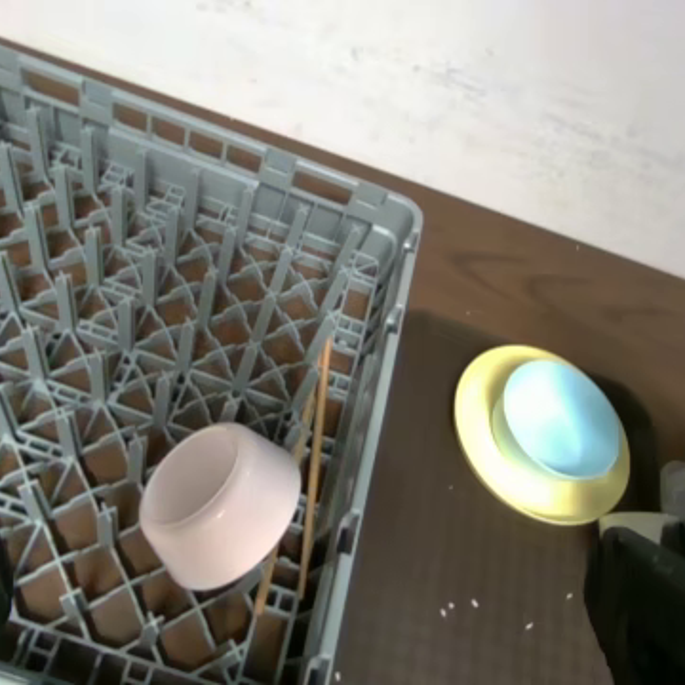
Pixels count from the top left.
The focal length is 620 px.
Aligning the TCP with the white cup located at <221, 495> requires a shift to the left.
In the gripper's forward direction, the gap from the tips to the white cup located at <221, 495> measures 24.1 centimeters.
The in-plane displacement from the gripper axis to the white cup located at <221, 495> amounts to 4.4 centimeters to the left and 18.9 centimeters down.
